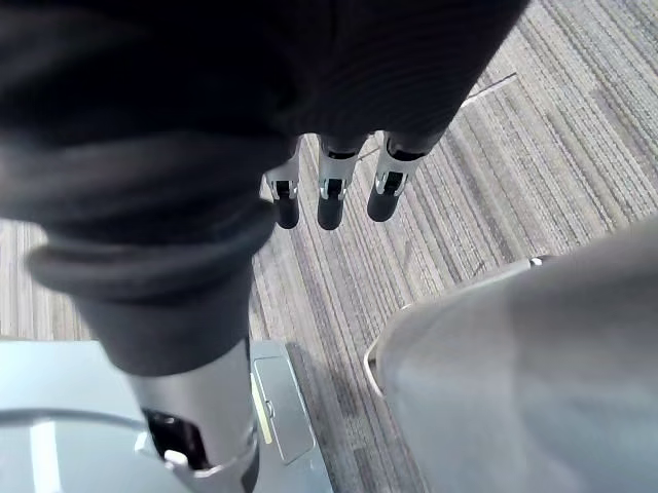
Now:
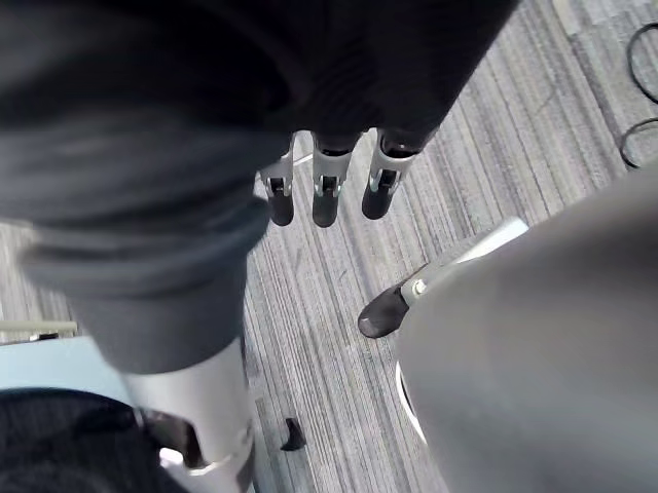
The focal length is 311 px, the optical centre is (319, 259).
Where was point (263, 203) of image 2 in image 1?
on the gripper
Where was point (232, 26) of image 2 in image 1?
on the gripper
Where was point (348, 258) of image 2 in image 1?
[477, 252]
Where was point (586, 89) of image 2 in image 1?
out of view
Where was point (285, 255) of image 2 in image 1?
[383, 256]
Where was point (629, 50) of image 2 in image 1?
out of view
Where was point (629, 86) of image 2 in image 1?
out of view
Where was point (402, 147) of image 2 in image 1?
on the gripper
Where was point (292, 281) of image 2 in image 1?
[395, 290]
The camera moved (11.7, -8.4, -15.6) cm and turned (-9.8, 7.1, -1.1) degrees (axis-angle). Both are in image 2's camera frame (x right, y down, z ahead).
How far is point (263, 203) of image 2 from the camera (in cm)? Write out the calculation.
Same point in image 1: it moves with the camera, so can't triangulate
Depth by eye ≈ 6.5 cm
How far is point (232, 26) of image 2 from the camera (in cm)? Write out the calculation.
Same point in image 1: it moves with the camera, so can't triangulate
Depth by eye ≈ 4.2 cm
